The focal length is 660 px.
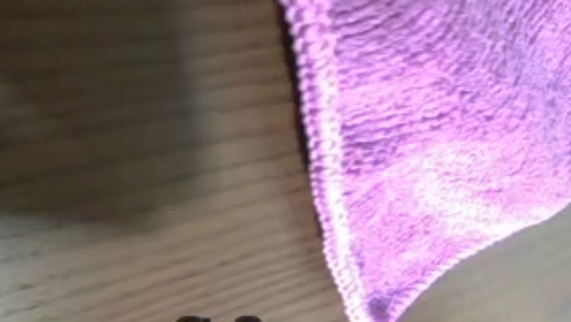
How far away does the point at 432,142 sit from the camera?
0.135m

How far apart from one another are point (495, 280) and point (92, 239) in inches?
5.84

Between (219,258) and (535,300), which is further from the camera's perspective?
(535,300)

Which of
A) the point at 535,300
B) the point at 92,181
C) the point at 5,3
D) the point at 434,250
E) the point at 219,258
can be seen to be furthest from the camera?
the point at 535,300

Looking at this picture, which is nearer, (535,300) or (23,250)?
(23,250)

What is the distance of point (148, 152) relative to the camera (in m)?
0.095

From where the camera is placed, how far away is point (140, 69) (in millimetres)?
87

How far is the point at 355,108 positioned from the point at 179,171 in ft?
0.111

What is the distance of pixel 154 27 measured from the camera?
8.4 cm

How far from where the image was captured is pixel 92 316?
10.7 centimetres

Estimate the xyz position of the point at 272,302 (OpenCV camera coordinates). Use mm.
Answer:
(-3, 29, 139)

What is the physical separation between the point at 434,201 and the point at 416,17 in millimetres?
51

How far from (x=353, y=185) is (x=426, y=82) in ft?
0.076

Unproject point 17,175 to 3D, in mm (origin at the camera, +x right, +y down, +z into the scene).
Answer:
(-35, 2, 83)

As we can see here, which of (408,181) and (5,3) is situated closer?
(5,3)

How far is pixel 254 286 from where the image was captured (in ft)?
0.431

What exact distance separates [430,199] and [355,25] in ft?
0.185

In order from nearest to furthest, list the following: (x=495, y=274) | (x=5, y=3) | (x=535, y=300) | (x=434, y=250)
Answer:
(x=5, y=3)
(x=434, y=250)
(x=495, y=274)
(x=535, y=300)

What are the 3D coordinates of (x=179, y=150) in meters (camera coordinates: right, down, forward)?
(-0.016, -0.002, 0.099)

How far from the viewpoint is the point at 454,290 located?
0.196 m

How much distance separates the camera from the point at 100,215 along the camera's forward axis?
96 mm

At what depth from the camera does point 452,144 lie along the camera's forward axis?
0.139m
